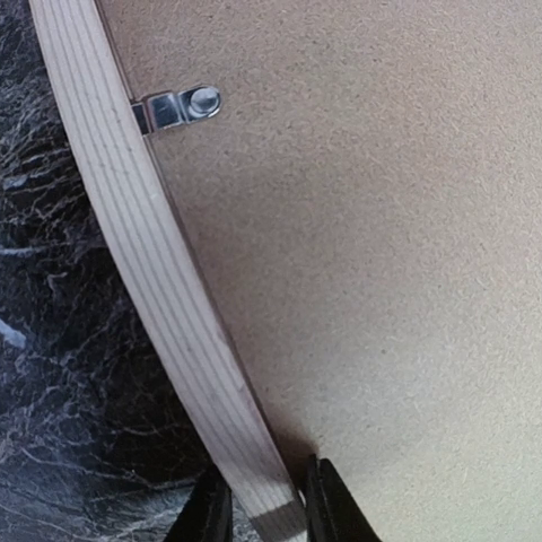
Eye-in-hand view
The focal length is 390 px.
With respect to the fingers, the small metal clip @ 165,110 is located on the left.
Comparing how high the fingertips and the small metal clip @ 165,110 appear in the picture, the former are lower.
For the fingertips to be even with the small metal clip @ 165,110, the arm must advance 2.8 centimetres.
